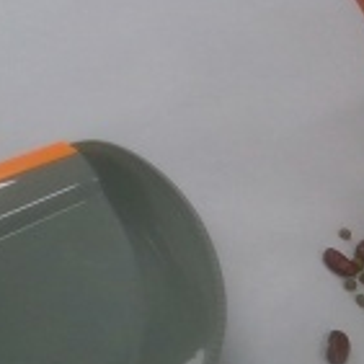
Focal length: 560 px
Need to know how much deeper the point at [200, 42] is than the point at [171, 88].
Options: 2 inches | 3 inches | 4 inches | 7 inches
2 inches
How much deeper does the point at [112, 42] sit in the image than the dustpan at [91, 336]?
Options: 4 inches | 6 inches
6 inches
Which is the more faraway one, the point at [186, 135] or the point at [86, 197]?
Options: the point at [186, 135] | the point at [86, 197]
the point at [186, 135]
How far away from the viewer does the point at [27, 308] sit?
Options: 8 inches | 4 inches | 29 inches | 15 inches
8 inches
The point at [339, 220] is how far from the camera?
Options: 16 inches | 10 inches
10 inches
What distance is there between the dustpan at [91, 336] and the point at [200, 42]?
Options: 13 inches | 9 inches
9 inches
